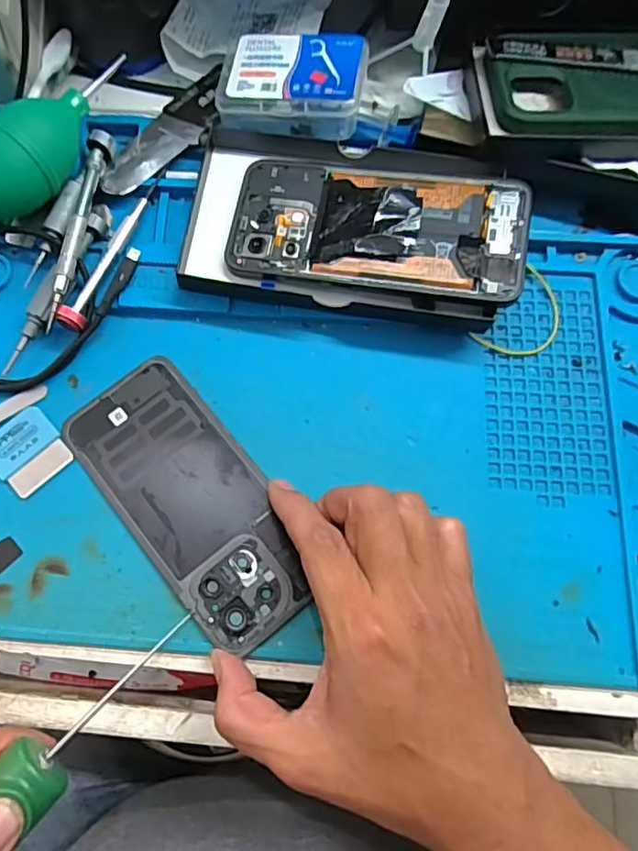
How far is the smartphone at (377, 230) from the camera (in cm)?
32.3
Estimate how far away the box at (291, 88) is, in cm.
34.6
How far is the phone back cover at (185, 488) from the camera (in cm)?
31.1
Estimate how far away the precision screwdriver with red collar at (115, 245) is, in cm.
34.0
